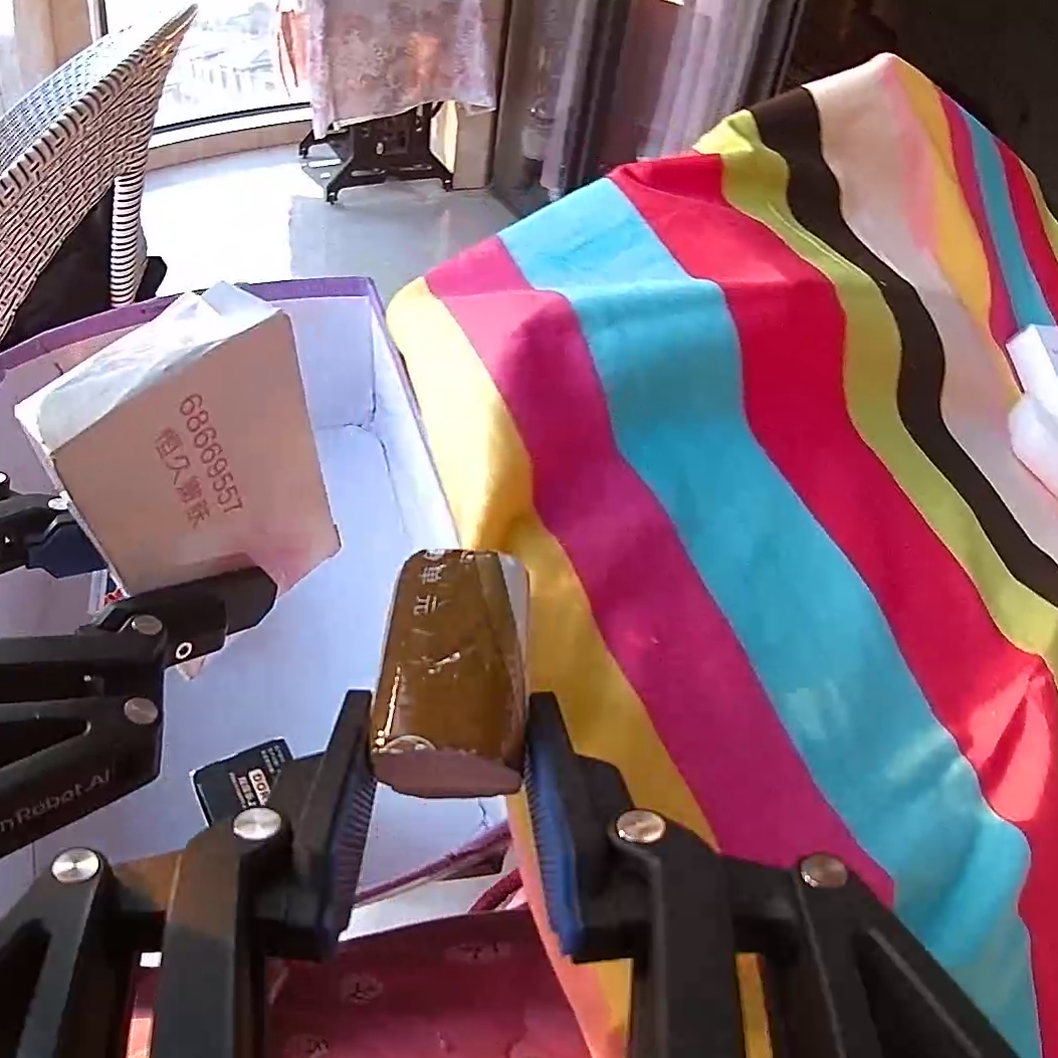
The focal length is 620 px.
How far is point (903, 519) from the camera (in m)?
0.207
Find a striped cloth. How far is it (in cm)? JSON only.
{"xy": [796, 485], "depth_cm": 21.0}
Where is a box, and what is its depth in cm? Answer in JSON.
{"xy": [364, 395], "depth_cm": 38.9}
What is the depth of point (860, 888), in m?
0.061
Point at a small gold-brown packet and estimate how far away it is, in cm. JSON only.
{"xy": [454, 666], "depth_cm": 10.9}
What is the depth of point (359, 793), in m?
0.096
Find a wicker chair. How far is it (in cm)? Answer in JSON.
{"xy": [42, 204], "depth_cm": 31.9}
